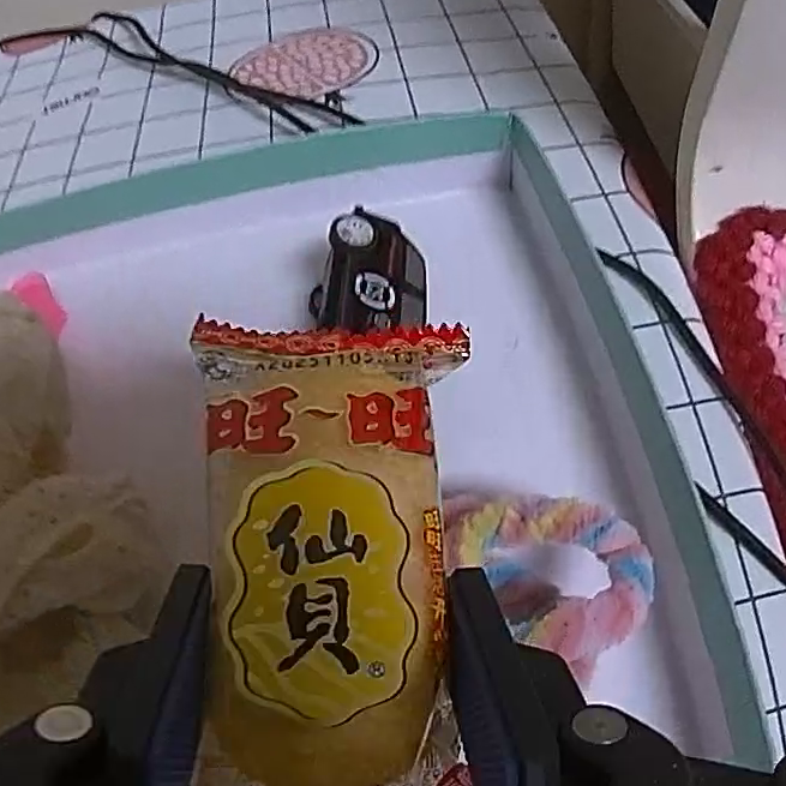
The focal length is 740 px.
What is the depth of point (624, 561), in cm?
13.5
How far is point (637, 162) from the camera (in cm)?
25.0
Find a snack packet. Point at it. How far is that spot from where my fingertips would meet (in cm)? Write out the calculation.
Where the fingertips would meet: pixel (328, 596), depth ≈ 12.9 cm
Snack packet: pixel (331, 730), depth ≈ 10.1 cm
Forward = object depth − fingertip depth = 10.1 − 12.9 = -2.8 cm
Right of the fingertips ≈ 0.0 cm
Down from the fingertips ≈ 1.3 cm
Total distance = √(forward² + right² + down²) = √((-2.8)² + 0.0² + 1.3²) = 3.1 cm
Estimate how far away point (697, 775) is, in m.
0.069
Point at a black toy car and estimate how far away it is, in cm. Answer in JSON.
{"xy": [378, 275], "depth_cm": 18.5}
